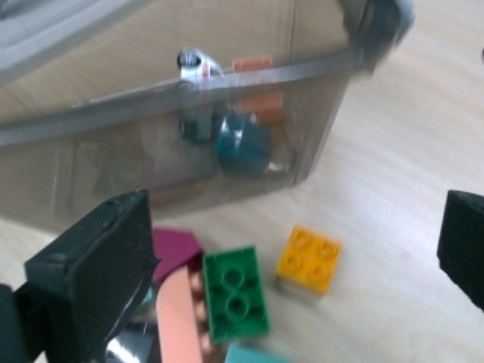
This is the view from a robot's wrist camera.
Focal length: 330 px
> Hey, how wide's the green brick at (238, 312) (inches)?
1.2 inches
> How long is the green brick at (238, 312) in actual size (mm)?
46 millimetres
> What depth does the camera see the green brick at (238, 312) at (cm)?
18.3 centimetres
